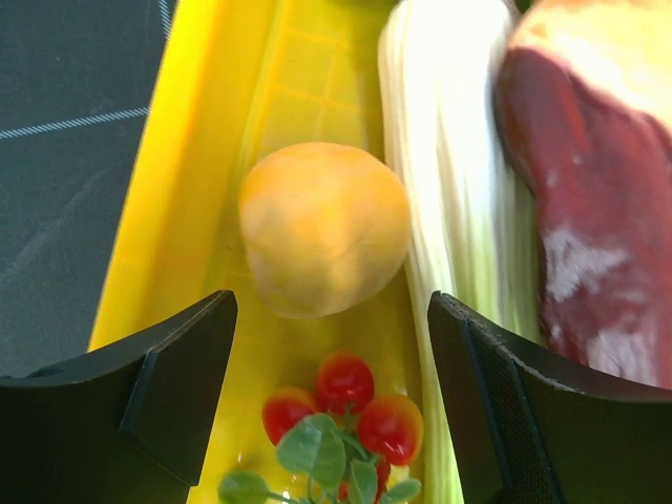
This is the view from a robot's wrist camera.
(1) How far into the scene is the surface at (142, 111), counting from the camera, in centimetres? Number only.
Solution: 18
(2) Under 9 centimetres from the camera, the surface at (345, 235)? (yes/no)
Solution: No.
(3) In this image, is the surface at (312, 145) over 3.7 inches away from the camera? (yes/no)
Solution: Yes.
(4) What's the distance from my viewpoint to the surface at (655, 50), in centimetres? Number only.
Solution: 11
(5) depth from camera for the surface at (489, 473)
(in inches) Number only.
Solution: 3
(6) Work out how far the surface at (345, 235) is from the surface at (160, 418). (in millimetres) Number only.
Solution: 74
